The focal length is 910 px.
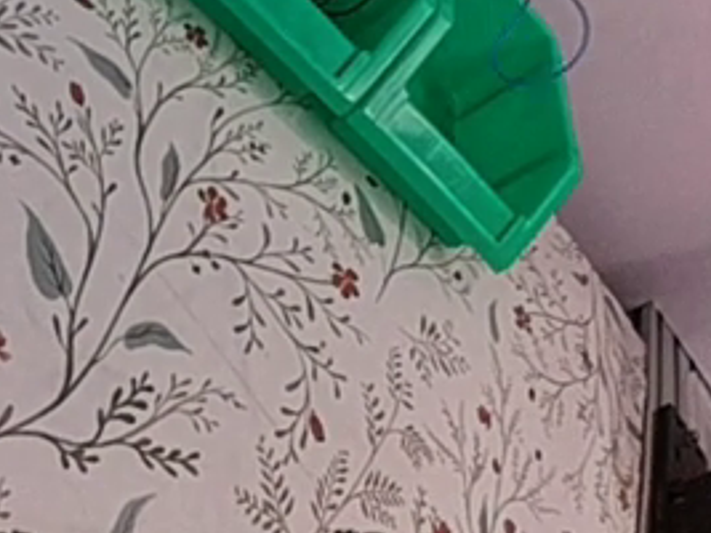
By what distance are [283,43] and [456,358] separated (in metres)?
0.171

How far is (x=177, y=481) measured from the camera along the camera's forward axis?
0.274m

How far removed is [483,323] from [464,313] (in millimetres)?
16

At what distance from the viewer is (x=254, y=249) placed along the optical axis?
13.98 inches

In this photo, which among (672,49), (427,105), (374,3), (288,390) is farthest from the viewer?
(672,49)

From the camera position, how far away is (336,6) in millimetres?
475

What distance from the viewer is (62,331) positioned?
0.860ft

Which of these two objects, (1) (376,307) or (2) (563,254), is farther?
(2) (563,254)

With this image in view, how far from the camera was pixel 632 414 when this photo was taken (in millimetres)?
592

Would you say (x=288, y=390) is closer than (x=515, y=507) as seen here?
Yes

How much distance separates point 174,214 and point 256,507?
0.110 meters

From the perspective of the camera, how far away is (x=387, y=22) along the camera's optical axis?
40.7 cm

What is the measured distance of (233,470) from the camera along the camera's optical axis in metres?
0.294

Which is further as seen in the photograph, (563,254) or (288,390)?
(563,254)

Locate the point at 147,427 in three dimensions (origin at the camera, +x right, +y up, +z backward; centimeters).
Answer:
(-6.3, -5.1, -27.4)

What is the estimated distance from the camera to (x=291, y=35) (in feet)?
1.253

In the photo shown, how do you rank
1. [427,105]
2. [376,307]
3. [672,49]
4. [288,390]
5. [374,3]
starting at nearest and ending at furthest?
[288,390]
[376,307]
[374,3]
[427,105]
[672,49]

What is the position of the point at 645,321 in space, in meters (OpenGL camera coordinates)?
(0.231, -0.048, -0.703)

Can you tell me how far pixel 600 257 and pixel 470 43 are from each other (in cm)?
24.5

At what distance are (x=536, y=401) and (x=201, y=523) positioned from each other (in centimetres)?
25.9

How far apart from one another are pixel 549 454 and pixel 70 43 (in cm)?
31.9

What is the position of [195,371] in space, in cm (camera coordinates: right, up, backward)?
(-5.3, -3.6, -30.1)

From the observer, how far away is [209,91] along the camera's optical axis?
0.378 metres
